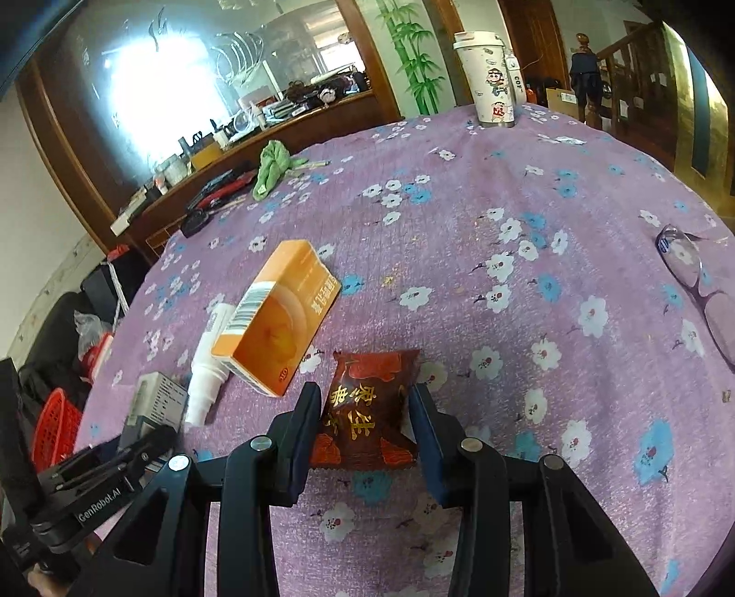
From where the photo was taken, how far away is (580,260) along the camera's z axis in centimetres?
15.0

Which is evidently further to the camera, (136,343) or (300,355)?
(136,343)

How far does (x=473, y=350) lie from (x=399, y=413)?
0.198 feet

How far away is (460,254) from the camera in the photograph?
7.70 inches

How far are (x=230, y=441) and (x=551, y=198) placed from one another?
324 mm

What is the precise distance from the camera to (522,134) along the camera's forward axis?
0.31 m

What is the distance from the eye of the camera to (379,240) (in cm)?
24.1

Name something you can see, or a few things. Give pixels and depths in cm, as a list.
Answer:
- dark red foil snack packet (368,409): 11.2 cm

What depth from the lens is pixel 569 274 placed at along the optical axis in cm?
14.7

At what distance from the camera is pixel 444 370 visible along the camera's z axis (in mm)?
144

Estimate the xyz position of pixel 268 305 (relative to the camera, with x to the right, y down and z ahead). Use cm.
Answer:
(-5.6, -0.7, 16.1)

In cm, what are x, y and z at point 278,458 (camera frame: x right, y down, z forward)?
(-2.4, 4.0, 7.0)

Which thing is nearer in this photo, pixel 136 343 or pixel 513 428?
pixel 513 428

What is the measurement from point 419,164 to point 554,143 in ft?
0.68

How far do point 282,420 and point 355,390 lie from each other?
0.129ft

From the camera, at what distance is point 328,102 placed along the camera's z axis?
0.56 metres

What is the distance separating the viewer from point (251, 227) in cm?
36.8

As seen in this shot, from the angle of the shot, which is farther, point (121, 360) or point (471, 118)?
point (471, 118)
